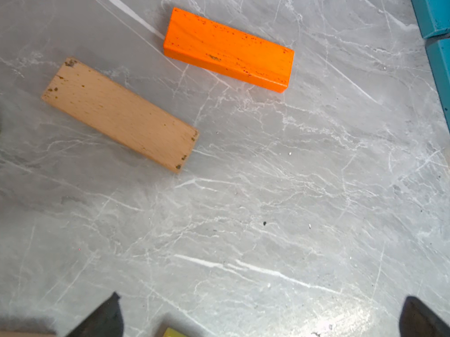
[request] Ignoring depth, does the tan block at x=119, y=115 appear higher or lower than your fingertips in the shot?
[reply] Higher.
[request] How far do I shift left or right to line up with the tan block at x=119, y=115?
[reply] 8.7 centimetres left.
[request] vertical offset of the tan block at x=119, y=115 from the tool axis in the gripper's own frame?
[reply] 2.2 centimetres up.
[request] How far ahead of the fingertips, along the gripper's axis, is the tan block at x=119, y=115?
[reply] About 10.7 centimetres.
